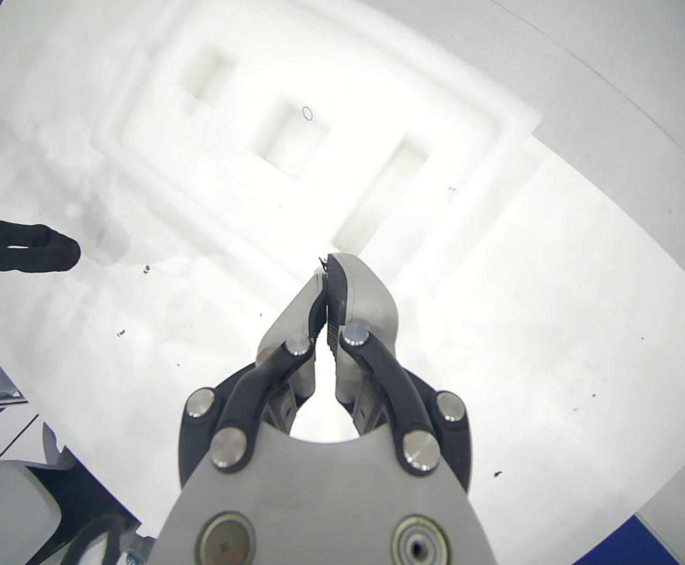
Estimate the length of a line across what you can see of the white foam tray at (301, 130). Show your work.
Real size ≈ 20.8 cm
Opposite edges: (224, 250), (383, 15)
Size in pixels = √((383 - 224)² + (250 - 15)²) = 284 px
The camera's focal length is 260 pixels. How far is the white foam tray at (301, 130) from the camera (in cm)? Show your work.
Depth = focal length · real size / size in pixels = 260 · 20.8 / 284 = 19.0 cm
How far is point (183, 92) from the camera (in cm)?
20.3
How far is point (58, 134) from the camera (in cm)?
27.0
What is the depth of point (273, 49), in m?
0.19
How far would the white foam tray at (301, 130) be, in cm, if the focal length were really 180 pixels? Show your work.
Depth = focal length · real size / size in pixels = 180 · 20.8 / 284 = 13.2 cm
